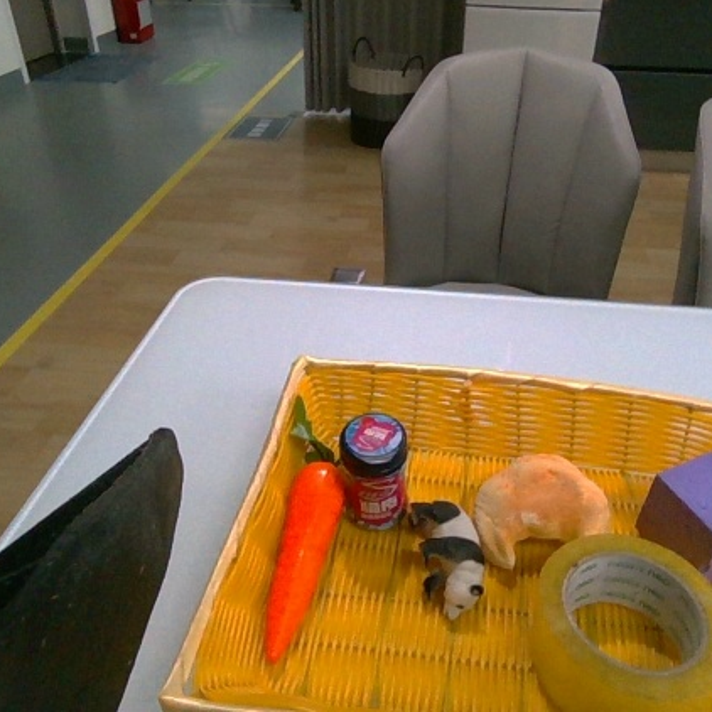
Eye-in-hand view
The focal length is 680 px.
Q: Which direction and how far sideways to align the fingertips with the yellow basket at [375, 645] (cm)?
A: Left 1.4 cm
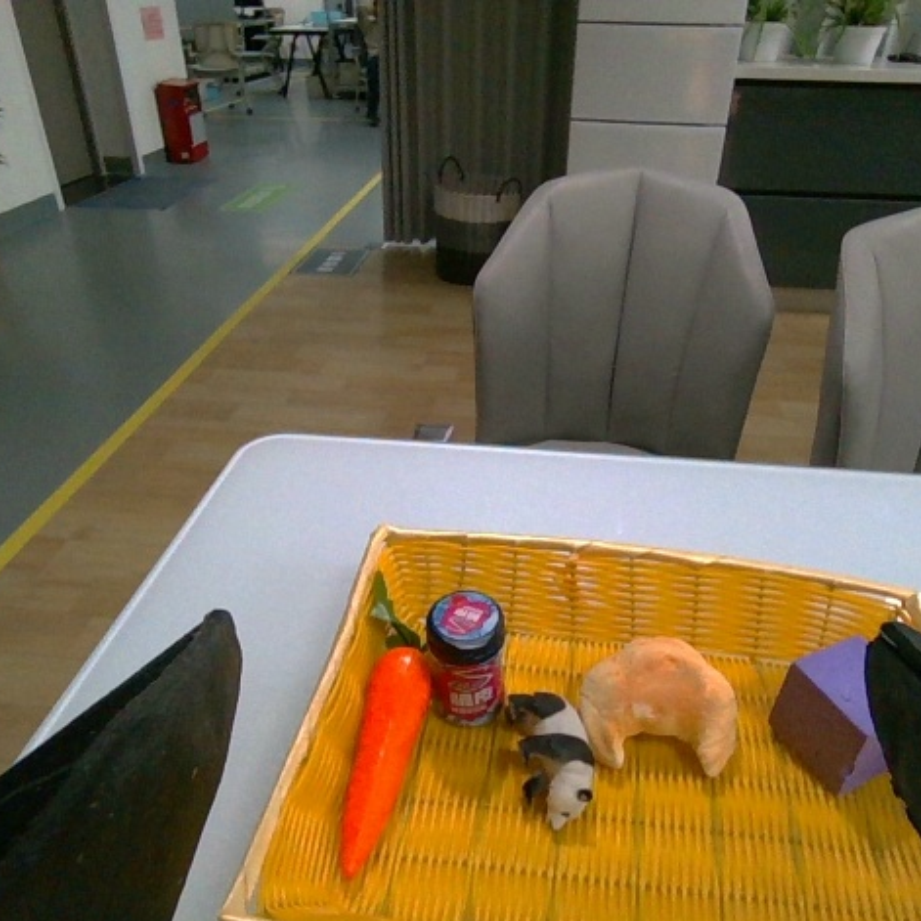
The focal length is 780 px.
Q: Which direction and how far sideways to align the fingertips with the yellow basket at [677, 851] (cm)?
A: Right 10.4 cm
